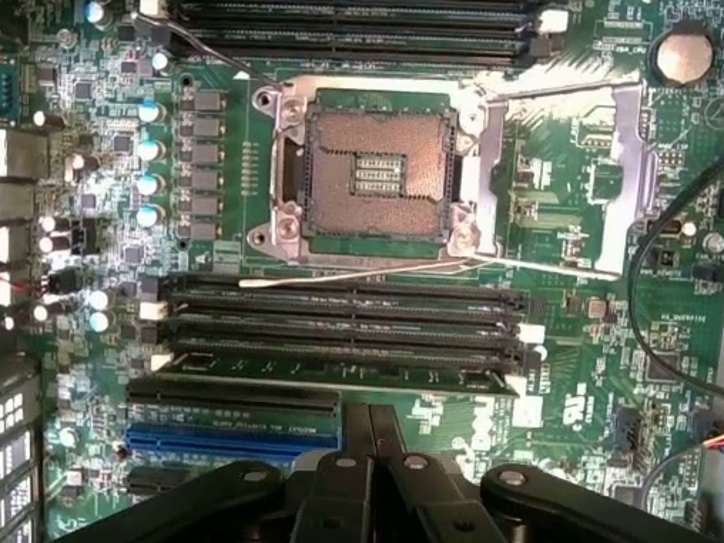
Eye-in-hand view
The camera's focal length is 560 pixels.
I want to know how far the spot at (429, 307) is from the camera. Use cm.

23.1 cm

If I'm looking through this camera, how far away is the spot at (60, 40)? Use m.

0.218 m

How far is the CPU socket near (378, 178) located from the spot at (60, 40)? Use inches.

5.6 in

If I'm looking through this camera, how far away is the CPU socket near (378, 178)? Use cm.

22.5 cm

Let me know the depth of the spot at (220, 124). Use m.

0.219 m

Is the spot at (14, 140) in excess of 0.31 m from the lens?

No

